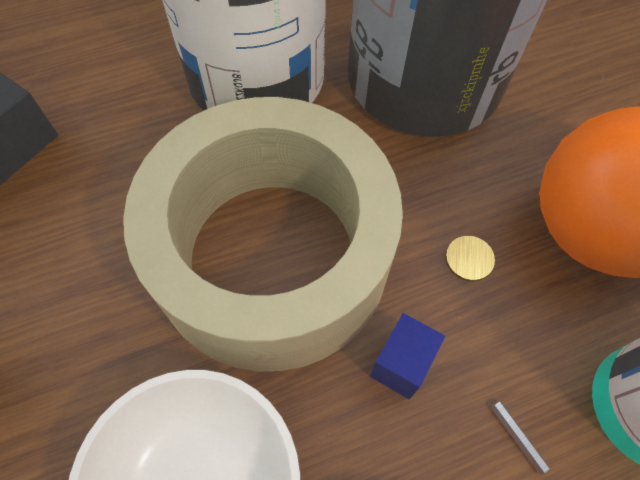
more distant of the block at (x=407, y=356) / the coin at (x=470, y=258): The coin.
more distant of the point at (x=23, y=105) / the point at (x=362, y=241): The point at (x=23, y=105).
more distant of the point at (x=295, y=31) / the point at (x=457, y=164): The point at (x=457, y=164).
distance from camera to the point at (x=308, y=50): 25.7 centimetres.
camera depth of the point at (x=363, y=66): 27.0 centimetres.
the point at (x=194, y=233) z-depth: 26.0 centimetres.
